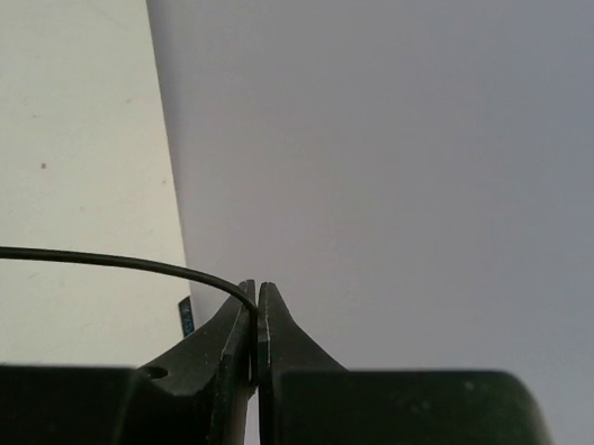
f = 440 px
(1) nearer the camera? the surface at (560, 317) or the surface at (266, 142)
Format: JSON
Solution: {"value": "surface at (560, 317)"}
(2) Compute the depth of the surface at (286, 115) in camera coordinates. Report lengths in cm. Format: JSON
Solution: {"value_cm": 59.7}
(3) Compared to the surface at (334, 141), how much farther from the lens is the surface at (192, 151)? Report lengths in cm. Format: JSON
Solution: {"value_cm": 9.9}
(4) At what distance from the camera does the surface at (128, 350) appear? Report lengths in cm. Format: JSON
Solution: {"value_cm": 64.1}
(5) How far is the surface at (560, 317) away from the surface at (286, 115)? Report lengths in cm. Format: JSON
Solution: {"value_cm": 42.3}
